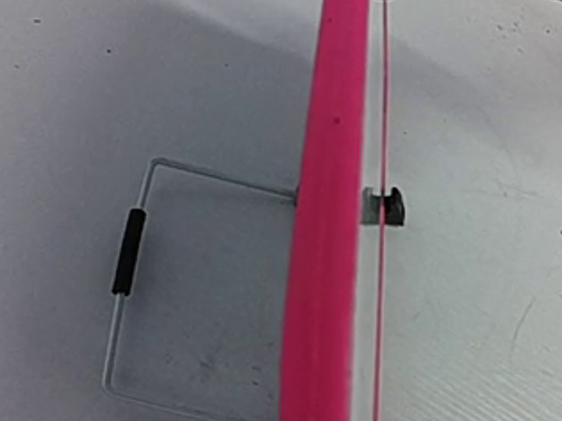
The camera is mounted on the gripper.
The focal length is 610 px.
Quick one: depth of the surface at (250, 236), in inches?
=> 15.0 in
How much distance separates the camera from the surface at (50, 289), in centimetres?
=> 33.7 cm
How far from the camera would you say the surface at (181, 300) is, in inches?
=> 13.8 in
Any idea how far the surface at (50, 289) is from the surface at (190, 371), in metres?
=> 0.095 m
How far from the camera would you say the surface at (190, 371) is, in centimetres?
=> 32.7 cm
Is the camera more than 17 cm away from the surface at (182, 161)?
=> yes
